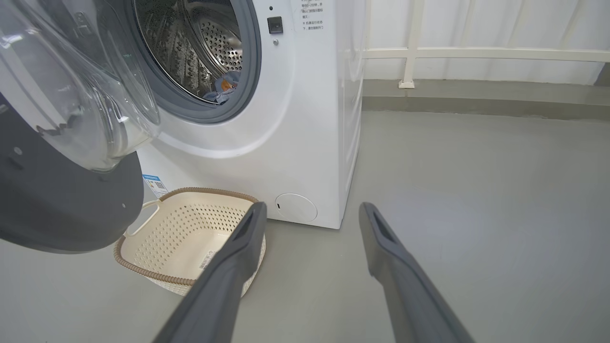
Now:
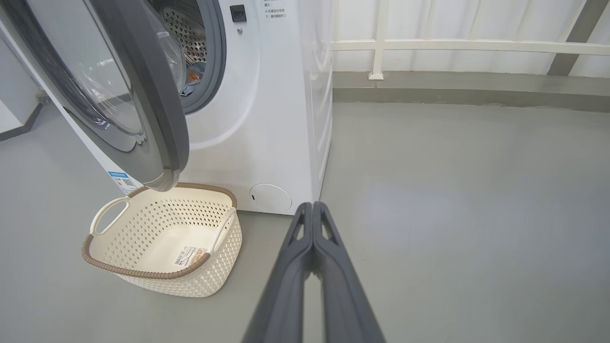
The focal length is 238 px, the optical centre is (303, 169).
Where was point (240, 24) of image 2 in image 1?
[277, 35]
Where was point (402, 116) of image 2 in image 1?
[434, 127]
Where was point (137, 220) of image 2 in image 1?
[166, 223]
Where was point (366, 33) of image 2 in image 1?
[398, 41]
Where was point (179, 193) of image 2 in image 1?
[208, 199]
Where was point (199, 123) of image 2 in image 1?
[230, 132]
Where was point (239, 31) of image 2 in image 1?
[275, 43]
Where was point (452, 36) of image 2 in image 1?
[489, 44]
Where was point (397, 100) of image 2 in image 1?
[428, 109]
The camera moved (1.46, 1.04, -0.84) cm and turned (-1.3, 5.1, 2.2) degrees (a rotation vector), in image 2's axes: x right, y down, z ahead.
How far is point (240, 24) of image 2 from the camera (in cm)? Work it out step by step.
Match in image 1: (277, 35)
Lens distortion: small
Without the rotation = (277, 35) rotated by (1.3, -5.1, -2.2) degrees = (249, 27)
Shift in x = 249 - 240 = 9 px, too small to triangulate
Estimated depth ~ 34.1 cm
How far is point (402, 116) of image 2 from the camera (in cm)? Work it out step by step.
Match in image 1: (434, 127)
Lens distortion: small
Without the rotation = (434, 127) rotated by (1.3, -5.1, -2.2) degrees = (406, 119)
Shift in x = 406 - 402 = 4 px, too small to triangulate
Estimated depth ~ 99.9 cm
